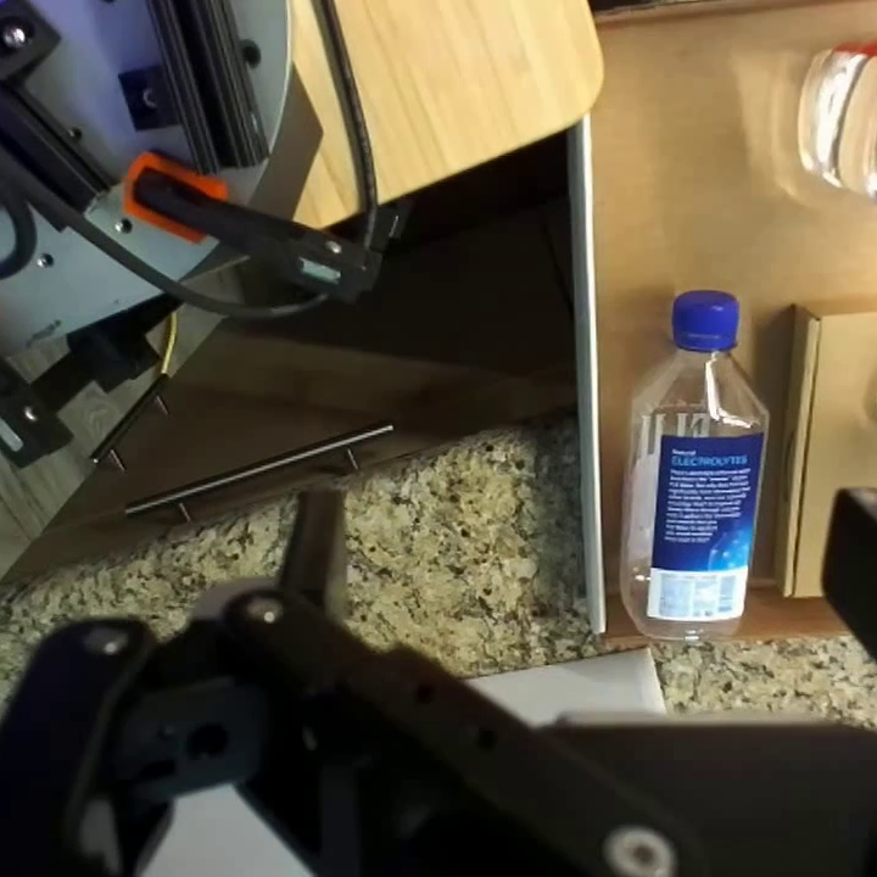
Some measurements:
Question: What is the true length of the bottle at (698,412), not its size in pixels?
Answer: 18.0 centimeters

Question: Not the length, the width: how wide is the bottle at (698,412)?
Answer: 6.1 centimeters

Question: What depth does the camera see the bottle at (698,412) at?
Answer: 42.2 centimeters

